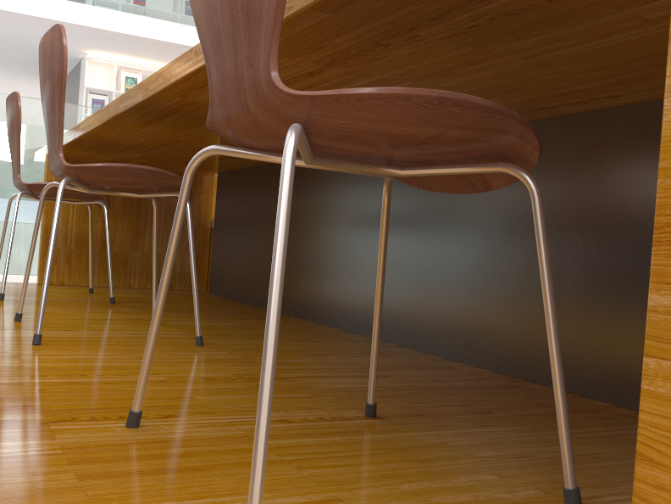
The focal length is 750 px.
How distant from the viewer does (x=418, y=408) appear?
4.03 feet

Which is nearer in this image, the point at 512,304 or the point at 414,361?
the point at 512,304

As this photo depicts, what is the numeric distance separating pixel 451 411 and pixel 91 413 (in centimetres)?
56

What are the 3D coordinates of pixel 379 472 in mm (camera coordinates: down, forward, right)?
(251, 858, 50)

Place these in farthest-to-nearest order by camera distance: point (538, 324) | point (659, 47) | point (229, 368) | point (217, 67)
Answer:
point (538, 324) → point (229, 368) → point (659, 47) → point (217, 67)

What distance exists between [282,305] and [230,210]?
707 millimetres

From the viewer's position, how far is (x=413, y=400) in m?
1.29

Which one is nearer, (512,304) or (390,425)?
(390,425)

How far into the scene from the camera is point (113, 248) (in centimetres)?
335

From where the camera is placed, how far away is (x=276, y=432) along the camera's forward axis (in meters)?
1.00

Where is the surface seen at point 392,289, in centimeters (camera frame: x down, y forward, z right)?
(10, 208, 16)

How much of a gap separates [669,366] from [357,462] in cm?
49

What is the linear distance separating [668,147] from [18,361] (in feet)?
3.99

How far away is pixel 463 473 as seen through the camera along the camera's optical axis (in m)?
0.88

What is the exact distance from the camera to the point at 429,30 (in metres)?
1.03

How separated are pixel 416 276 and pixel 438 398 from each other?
681 millimetres

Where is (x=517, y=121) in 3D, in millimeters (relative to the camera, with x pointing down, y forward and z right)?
(-130, 756, 181)

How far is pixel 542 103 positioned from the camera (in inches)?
57.2

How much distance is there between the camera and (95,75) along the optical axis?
9185mm

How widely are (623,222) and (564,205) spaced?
154mm

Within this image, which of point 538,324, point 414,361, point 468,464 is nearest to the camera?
point 468,464

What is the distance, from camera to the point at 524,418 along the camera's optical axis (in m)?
1.21

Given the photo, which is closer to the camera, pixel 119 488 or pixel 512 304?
pixel 119 488
